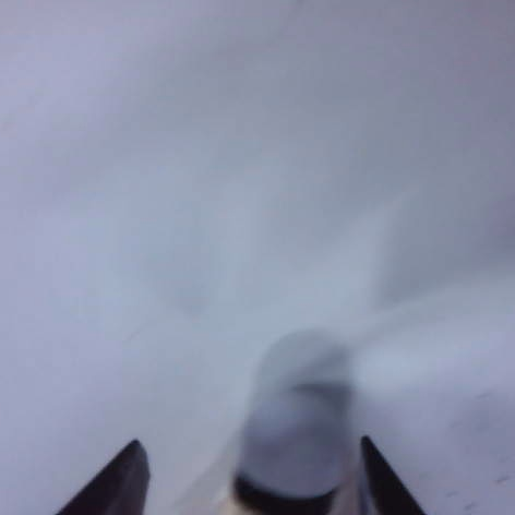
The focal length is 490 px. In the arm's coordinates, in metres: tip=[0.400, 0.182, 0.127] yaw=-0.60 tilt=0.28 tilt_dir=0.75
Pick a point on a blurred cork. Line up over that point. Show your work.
Blurred cork: pixel (295, 429)
Where the gripper would land: (263, 346)
Offset right in the picture ≈ 0.009 m
Offset up in the picture ≈ -0.026 m
Picture right, in the arm's axes = (cos(yaw), sin(yaw)) = (cos(-0.60), sin(-0.60)) = (0.825, -0.565)
Picture up, in the arm's axes = (-sin(yaw), cos(yaw)) = (0.565, 0.825)
Move = offset right * picture right + offset up * picture up = 0.009 * (0.825, -0.565) + (-0.026) * (0.565, 0.825) = (-0.007, -0.027) m
Target = tip + move = (0.400, 0.182) + (-0.007, -0.027) = (0.393, 0.155) m
Length of the move = sqrt((-0.007)^2 + (-0.027)^2) = 0.028 m
Lined up before the move (within 0.02 m)? 0.028 >= 0.02, so no
